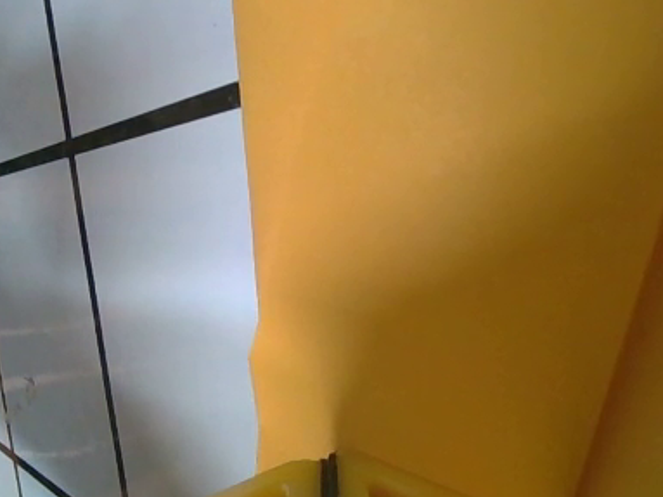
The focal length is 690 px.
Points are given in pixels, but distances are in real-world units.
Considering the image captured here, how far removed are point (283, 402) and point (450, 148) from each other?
0.164 feet

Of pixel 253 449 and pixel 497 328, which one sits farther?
pixel 253 449

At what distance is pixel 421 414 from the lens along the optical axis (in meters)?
0.085

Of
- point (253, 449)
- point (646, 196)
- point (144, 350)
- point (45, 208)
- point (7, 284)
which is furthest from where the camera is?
point (7, 284)

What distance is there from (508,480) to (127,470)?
11.3 cm

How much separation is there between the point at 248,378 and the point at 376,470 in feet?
0.123

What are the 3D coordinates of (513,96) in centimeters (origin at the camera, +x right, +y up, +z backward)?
(1.8, 1.5, -6.9)

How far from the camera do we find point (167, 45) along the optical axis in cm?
11.8

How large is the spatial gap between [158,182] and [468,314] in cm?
7.3

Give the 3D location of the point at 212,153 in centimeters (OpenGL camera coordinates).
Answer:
(-2.0, 1.6, -11.3)

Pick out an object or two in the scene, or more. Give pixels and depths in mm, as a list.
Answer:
- paper [508,168]: 71 mm

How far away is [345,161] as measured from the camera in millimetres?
86

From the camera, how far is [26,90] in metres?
0.174

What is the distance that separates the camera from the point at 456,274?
7.8 centimetres

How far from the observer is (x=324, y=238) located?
3.58 inches

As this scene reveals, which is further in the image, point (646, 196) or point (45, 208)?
point (45, 208)

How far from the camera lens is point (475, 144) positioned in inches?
2.86

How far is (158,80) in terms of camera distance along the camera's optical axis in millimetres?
122
